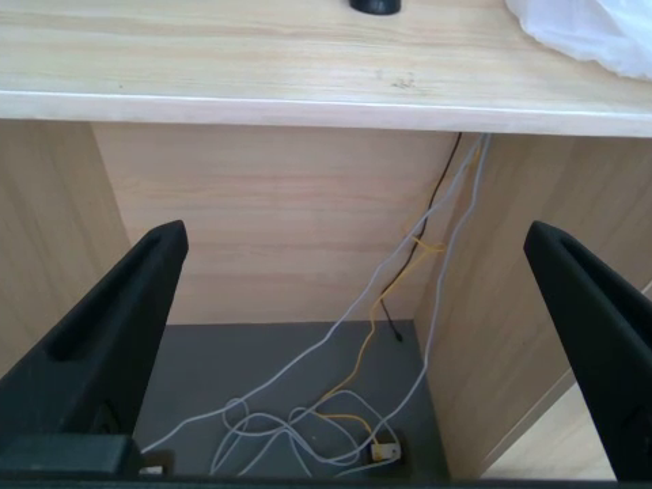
Depth to the counter at (165, 55), please. Roughly is fine.
Close to 34 centimetres.
From where this photo was taken, how far away is the spot at pixel (390, 238)? Roughly is fine.
Roughly 106 centimetres.
Check if the spot at pixel (516, 251) is closer to camera than the spot at pixel (393, 213).
Yes
Where along the depth axis is the spot at pixel (74, 133), counting from the camera? Roughly is fine.
The camera is 74 centimetres from the spot at pixel (74, 133).
How far does the spot at pixel (448, 253) lie from the point of view of this shot? Roughly is fine.
Around 103 centimetres.
Which is the more distant of the spot at pixel (360, 454) and the spot at pixel (567, 408)?
The spot at pixel (360, 454) is further away.
